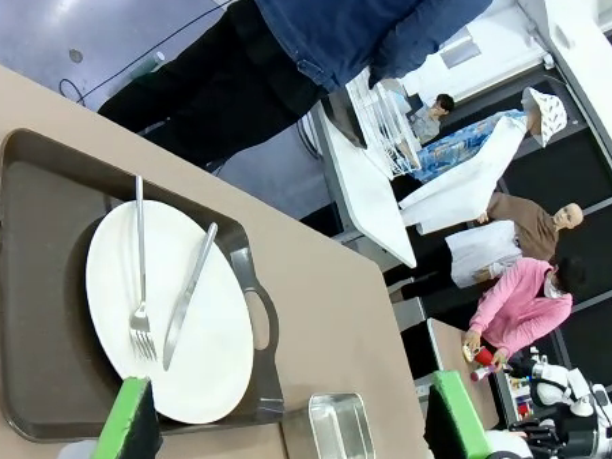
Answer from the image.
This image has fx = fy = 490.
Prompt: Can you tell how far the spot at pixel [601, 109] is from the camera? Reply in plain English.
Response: Maybe 373.6 cm.

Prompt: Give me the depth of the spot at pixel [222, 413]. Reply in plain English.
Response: 50.7 cm, roughly.

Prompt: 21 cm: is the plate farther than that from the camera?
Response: yep

